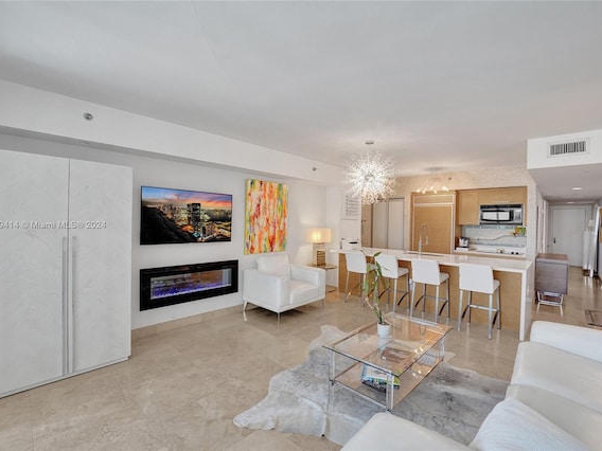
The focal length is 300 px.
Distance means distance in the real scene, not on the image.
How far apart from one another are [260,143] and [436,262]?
9.94ft

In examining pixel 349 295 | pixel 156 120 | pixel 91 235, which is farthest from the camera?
pixel 349 295

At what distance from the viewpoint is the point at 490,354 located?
3.22 m

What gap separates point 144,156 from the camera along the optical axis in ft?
12.3

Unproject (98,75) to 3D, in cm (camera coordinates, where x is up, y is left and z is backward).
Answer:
(122, 164, -248)

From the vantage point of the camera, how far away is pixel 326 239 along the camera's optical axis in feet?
19.2

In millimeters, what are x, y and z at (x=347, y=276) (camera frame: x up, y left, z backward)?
(-967, -881, -5637)

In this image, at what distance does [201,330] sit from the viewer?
397 cm

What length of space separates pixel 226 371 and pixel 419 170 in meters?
5.42

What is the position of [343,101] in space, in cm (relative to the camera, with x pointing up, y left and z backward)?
(118, -41, -283)

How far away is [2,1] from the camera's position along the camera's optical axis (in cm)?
167

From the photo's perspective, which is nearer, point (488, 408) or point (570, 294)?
point (488, 408)

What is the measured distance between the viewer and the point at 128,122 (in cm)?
330

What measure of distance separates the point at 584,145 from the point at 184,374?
511cm

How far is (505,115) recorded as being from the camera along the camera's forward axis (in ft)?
10.1

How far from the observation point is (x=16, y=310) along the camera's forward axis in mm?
2567

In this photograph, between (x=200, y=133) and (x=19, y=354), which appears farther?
(x=200, y=133)

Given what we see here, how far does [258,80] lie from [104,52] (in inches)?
42.4

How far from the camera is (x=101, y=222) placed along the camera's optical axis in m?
2.98

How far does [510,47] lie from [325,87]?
132cm

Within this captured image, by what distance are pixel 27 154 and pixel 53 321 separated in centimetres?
146

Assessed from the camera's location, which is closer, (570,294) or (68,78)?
(68,78)

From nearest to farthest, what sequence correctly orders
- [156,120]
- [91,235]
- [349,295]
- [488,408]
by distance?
[488,408]
[91,235]
[156,120]
[349,295]
